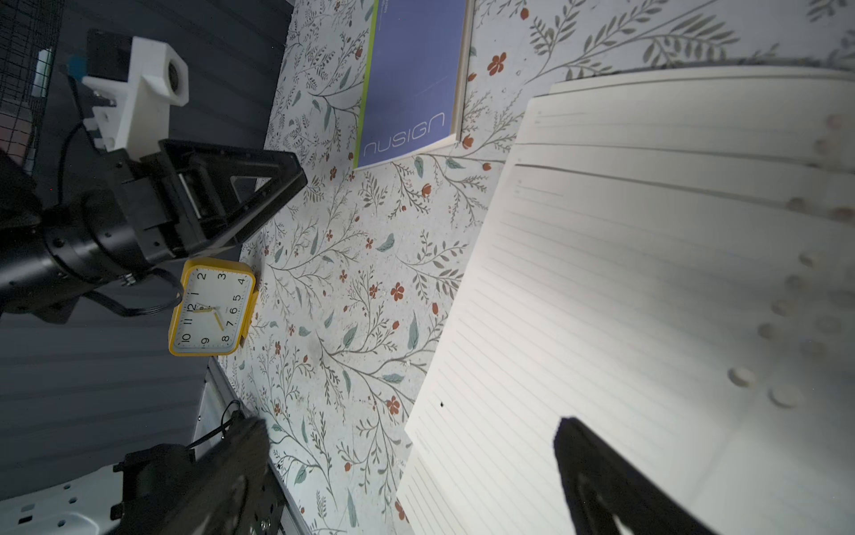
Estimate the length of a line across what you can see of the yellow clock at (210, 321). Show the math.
Physical span ≈ 15.6 cm
Edge pixels: (203, 356), (225, 260)
Span in pixels = √((225 − 203)² + (356 − 260)²) = 98 px
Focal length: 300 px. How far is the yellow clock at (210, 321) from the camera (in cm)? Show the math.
Distance = focal length × physical span ÷ span in pixels = 300 × 15.6 ÷ 98 = 47.8 cm
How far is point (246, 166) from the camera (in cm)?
21.1
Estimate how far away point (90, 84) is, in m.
0.185
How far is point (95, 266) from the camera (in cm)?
18.7
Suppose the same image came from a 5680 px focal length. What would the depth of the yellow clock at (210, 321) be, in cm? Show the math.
Distance = focal length × physical span ÷ span in pixels = 5680 × 15.6 ÷ 98 = 904.2 cm
